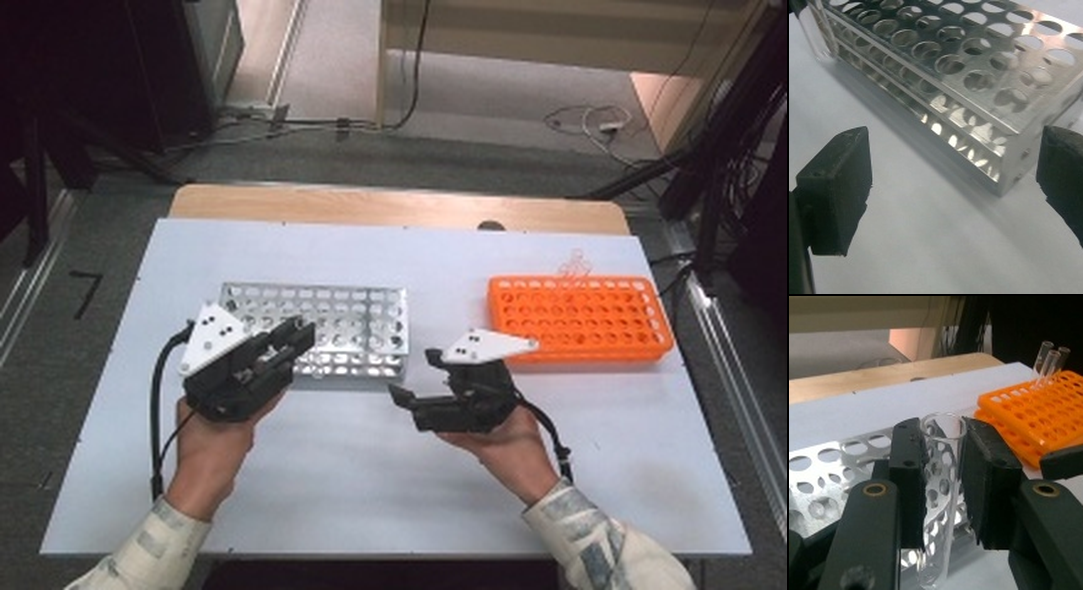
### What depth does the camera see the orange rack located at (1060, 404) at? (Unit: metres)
0.442 m

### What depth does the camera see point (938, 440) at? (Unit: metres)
0.100 m

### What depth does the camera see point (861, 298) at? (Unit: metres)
1.441 m

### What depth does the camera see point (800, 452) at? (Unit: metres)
0.227 m

